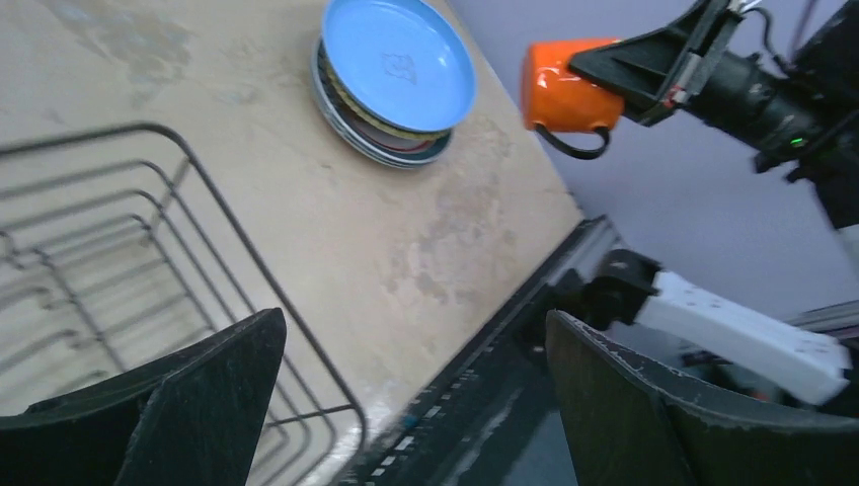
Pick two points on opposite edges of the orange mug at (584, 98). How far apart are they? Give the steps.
Physical size ≈ 9.0 cm
Edges: (521, 102), (621, 97)
Apparent size = sqrt((621 - 521)^2 + (102 - 97)^2) = 100 px
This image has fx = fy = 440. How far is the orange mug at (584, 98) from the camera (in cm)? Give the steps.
Depth = focal length * physical size / apparent size = 440 * 9.0 / 100 = 39.6 cm
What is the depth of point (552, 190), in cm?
76.4
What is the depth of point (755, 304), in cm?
73.3
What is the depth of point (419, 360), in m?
0.467
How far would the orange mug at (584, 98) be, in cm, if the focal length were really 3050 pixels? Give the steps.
Depth = focal length * physical size / apparent size = 3050 * 9.0 / 100 = 274.5 cm
